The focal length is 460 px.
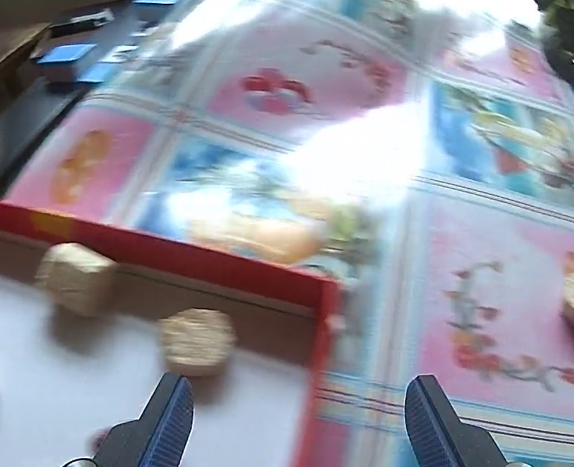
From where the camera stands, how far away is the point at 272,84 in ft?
0.992

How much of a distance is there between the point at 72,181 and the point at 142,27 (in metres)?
0.196

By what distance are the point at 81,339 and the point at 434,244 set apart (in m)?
0.180

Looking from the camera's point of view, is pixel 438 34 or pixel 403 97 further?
pixel 438 34

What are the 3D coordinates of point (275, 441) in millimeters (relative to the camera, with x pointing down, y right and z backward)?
(77, -5, -158)

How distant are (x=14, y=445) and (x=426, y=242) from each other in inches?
8.61

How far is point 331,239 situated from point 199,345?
0.309 ft

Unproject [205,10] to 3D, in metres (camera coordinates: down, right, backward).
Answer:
(-0.178, -0.065, -0.329)

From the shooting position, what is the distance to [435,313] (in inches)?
8.09

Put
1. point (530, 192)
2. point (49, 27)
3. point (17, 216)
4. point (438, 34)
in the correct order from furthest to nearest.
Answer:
point (49, 27) > point (438, 34) > point (530, 192) > point (17, 216)

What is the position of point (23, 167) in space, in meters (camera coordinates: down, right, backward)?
(-0.046, -0.168, -0.256)

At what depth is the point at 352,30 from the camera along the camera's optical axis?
344 mm

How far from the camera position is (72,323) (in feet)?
0.600

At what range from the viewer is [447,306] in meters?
0.208

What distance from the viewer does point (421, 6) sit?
39.2 cm

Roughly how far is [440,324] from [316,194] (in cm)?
9.9

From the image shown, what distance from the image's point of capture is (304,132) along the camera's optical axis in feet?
0.948

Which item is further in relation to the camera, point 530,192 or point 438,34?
point 438,34

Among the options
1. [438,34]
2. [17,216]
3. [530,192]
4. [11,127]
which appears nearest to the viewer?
[17,216]

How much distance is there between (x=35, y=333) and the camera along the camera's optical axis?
0.178 metres

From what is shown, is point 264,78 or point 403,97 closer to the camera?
point 264,78

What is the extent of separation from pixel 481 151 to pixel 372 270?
0.136 m

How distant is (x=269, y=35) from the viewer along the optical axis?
32.0 cm
